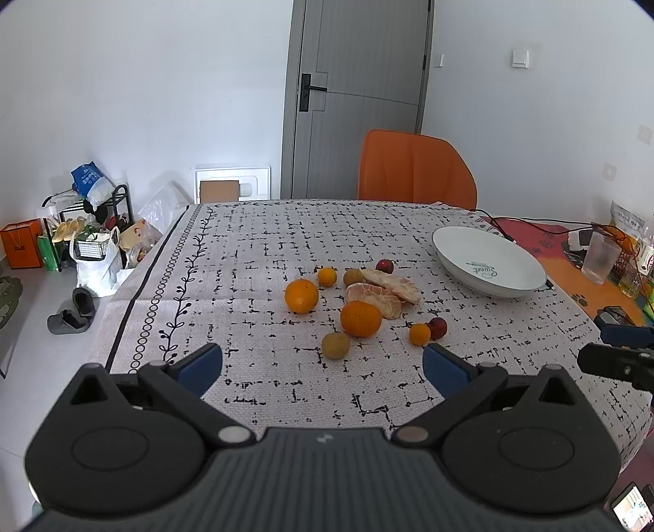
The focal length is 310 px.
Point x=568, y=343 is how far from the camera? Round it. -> 12 inches
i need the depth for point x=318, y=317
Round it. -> 13 inches
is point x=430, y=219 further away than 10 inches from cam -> Yep
